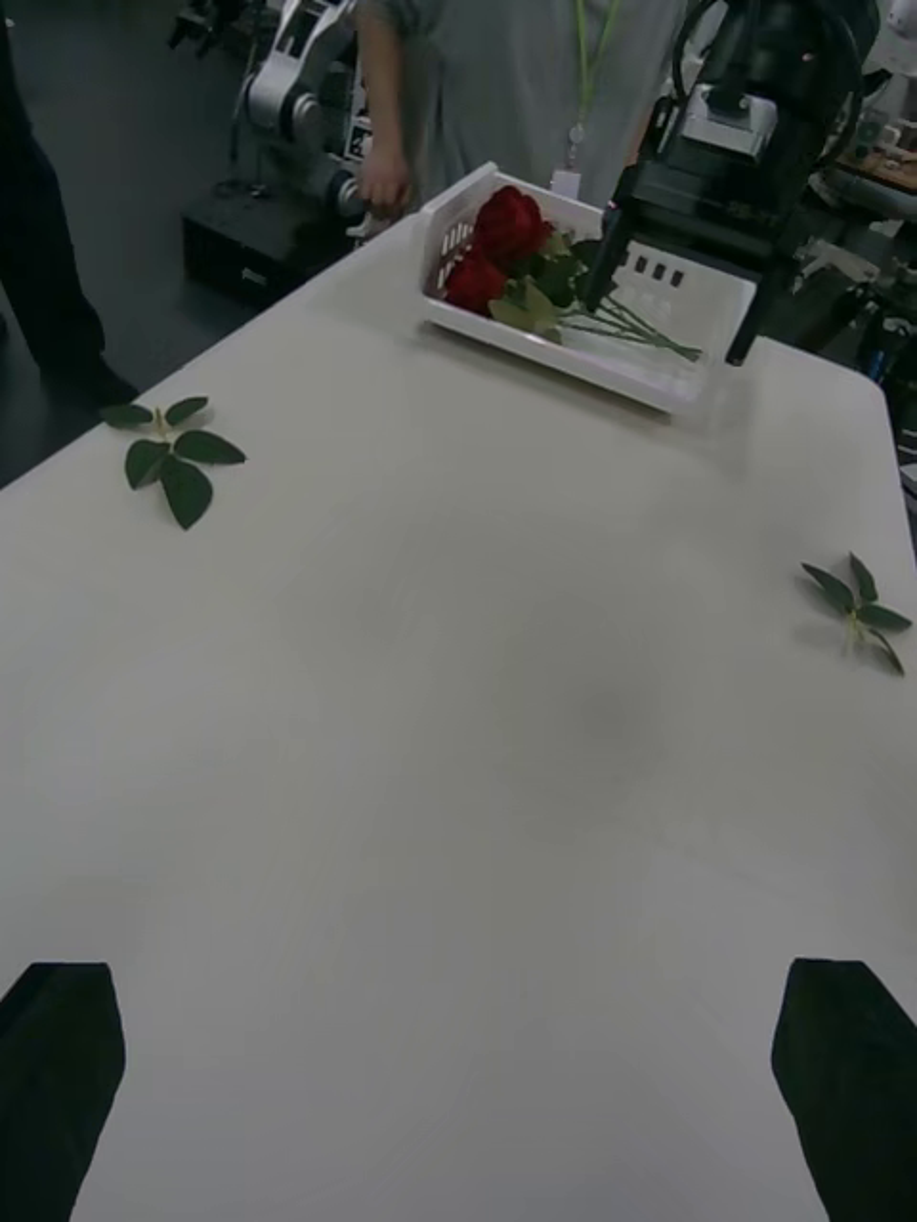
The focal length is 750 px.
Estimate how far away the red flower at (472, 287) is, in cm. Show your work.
Real size ≈ 5.9 cm
Opposite edges: (459, 307), (490, 263)
Apparent size = √((490 - 459)² + (307 - 263)²) = 54 px
Depth = focal length × real size / apparent size = 750 × 5.9 / 54 = 81.9 cm
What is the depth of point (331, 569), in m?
0.556
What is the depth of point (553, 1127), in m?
0.342
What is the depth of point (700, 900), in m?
0.438
